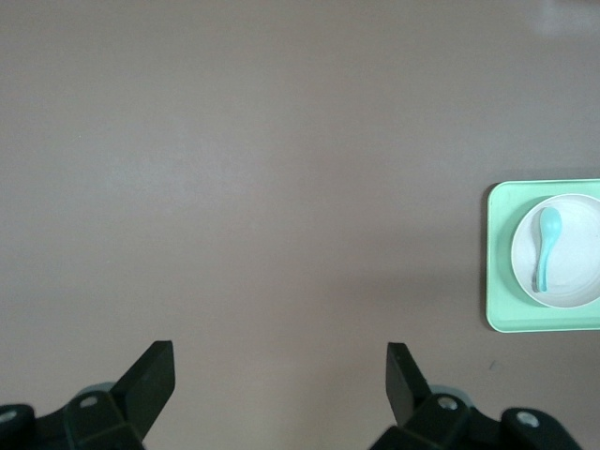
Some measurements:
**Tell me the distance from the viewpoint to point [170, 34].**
60.2cm

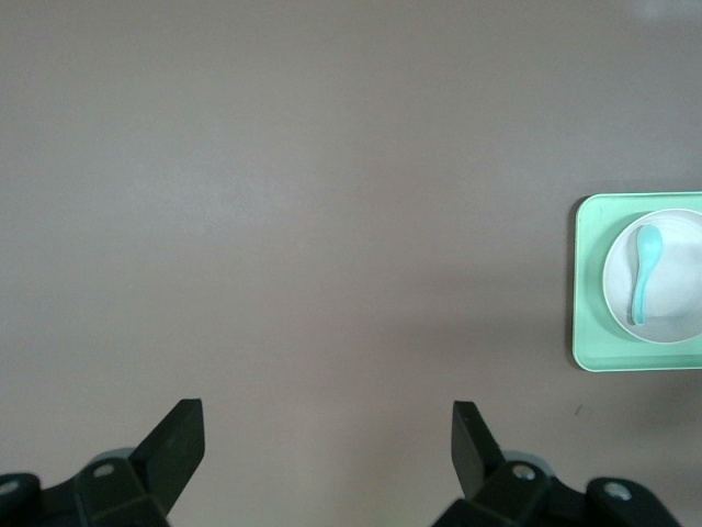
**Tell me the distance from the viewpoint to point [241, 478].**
66.2cm

